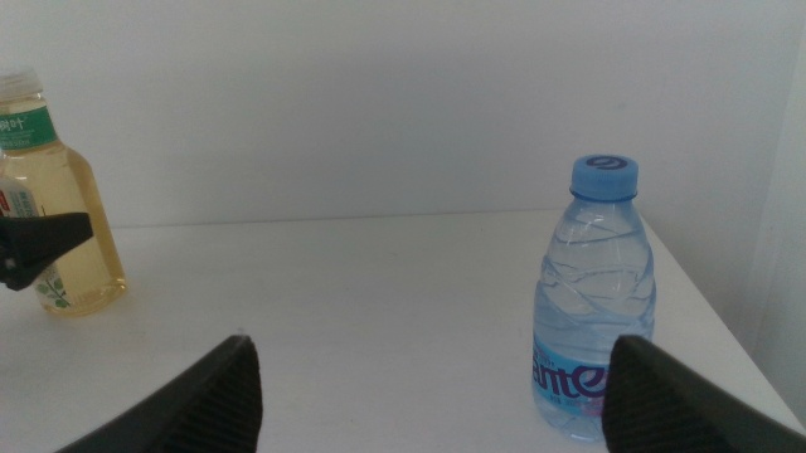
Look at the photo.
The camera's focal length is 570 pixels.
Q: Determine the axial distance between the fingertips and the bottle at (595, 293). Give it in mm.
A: about 159mm
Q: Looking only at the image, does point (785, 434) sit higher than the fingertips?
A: no
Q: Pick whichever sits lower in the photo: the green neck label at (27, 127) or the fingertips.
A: the fingertips
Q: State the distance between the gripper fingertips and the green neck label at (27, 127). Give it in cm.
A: about 44.5cm
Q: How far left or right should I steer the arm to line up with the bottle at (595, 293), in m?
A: right 0.090m
